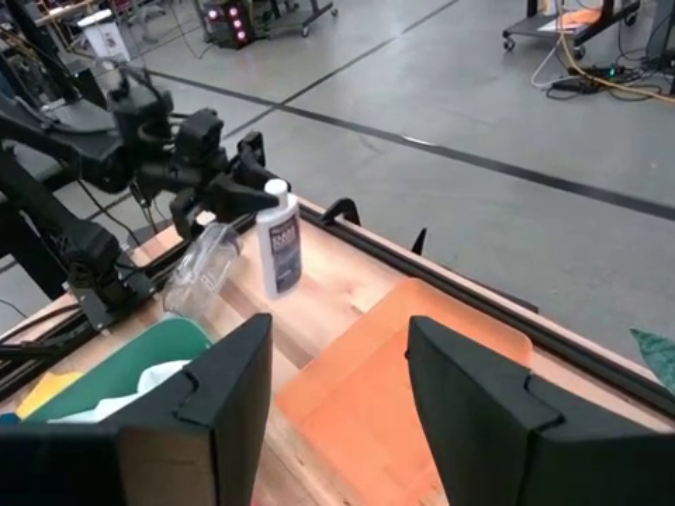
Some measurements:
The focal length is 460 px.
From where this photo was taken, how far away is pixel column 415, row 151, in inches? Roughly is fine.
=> 107
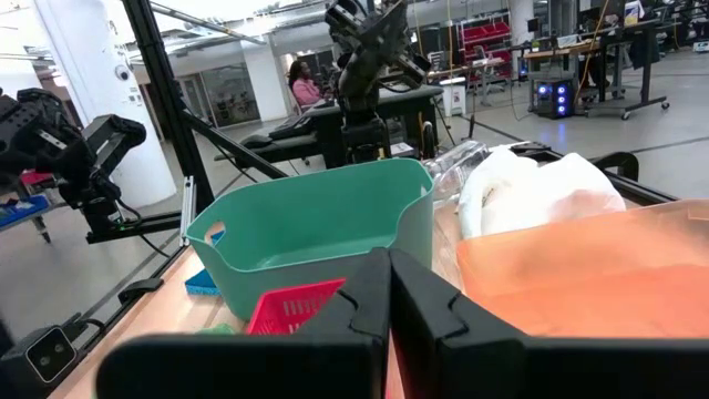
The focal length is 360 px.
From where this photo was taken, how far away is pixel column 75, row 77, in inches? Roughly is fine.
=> 127
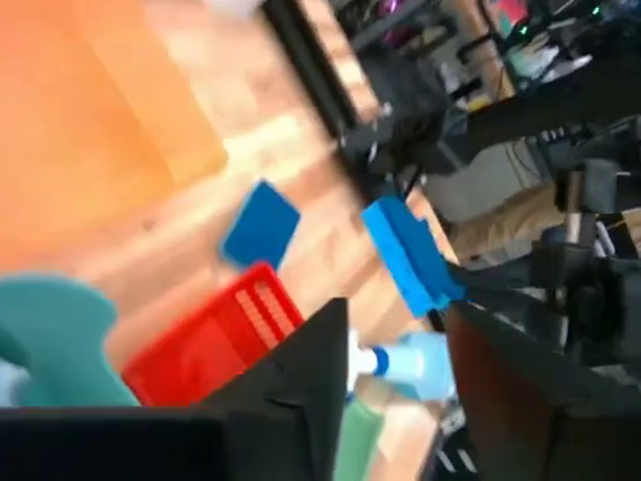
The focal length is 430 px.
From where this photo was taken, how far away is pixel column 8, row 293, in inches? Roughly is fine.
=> 8
